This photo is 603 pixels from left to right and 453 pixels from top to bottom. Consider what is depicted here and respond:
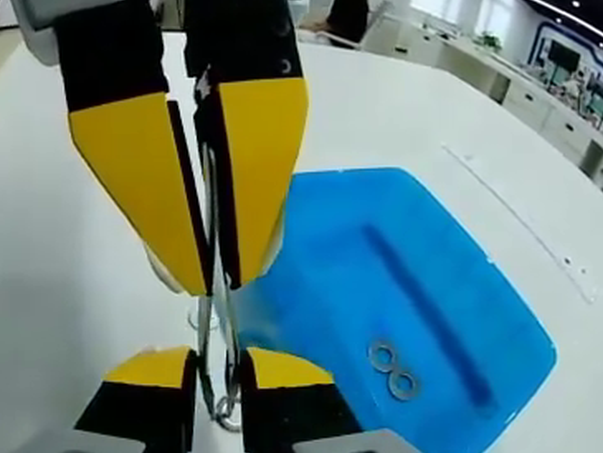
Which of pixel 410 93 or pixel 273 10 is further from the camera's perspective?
pixel 410 93

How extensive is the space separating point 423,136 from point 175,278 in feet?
1.48

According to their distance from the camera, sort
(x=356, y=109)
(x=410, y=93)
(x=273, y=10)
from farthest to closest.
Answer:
(x=410, y=93) > (x=356, y=109) > (x=273, y=10)

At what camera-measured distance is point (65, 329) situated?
0.14 metres

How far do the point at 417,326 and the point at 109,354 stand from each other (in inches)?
6.80

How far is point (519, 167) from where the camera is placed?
1.633ft

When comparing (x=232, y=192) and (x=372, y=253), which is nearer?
(x=232, y=192)

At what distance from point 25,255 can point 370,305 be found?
20.8 cm

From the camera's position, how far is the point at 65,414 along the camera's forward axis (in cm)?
10.9

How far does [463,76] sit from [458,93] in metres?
2.56

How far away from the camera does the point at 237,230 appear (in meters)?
0.08

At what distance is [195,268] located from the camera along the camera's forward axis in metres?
0.07

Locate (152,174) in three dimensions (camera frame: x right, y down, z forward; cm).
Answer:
(-2.9, -1.0, 6.4)

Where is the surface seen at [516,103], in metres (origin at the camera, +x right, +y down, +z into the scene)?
(1.649, -0.826, 2.127)

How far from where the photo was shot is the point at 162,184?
65mm

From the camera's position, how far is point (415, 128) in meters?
0.47

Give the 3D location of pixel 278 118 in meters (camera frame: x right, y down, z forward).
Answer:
(-0.005, -0.023, 0.072)

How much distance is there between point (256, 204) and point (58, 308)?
13.9 cm

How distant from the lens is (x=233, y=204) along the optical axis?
0.07 meters

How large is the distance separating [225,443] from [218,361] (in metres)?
0.04

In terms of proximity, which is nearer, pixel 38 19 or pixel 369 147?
pixel 38 19

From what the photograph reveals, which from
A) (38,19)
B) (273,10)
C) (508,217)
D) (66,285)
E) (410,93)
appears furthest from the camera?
(410,93)

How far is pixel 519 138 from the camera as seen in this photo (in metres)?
0.66
